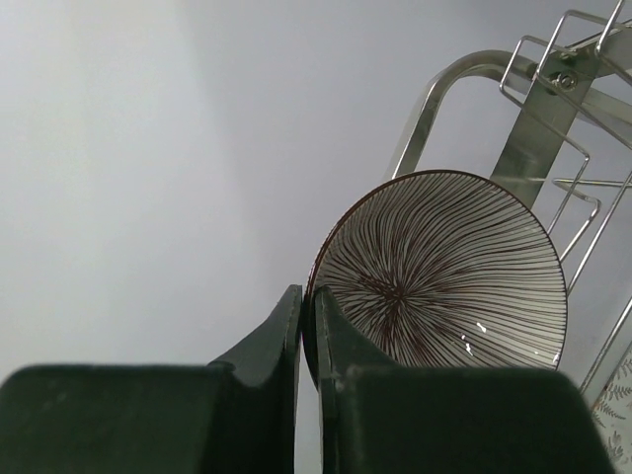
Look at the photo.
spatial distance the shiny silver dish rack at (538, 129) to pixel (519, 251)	8 centimetres
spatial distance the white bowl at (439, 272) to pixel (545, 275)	4 centimetres
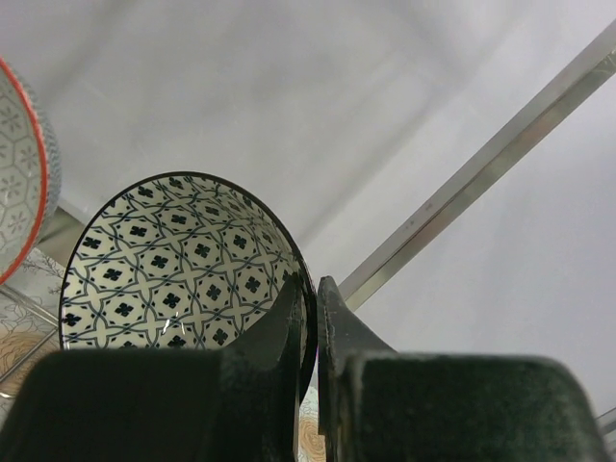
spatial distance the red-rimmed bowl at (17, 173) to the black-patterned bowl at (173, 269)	8 centimetres
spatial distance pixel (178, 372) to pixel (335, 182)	29 centimetres
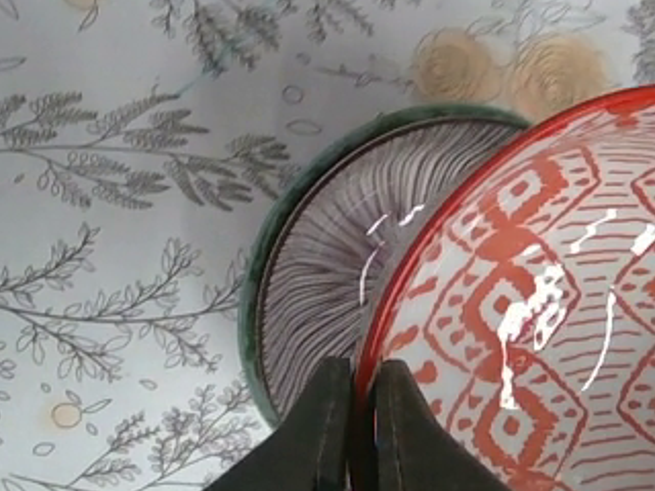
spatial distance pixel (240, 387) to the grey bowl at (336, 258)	8 centimetres
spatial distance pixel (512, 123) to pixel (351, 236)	5 centimetres
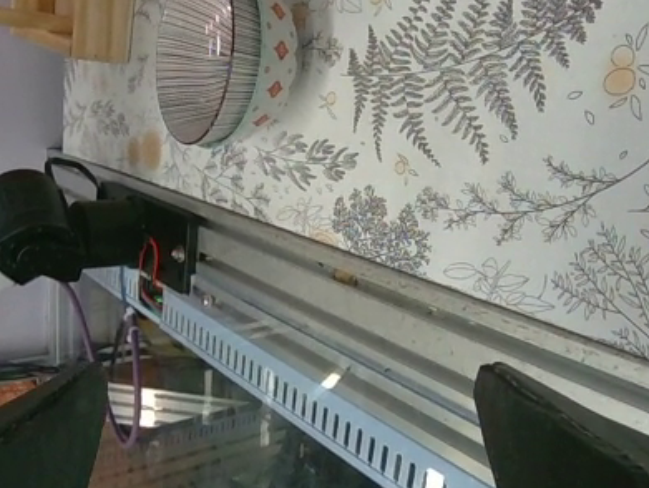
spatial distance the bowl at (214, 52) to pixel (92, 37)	22 centimetres
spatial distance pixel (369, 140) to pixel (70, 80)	52 centimetres
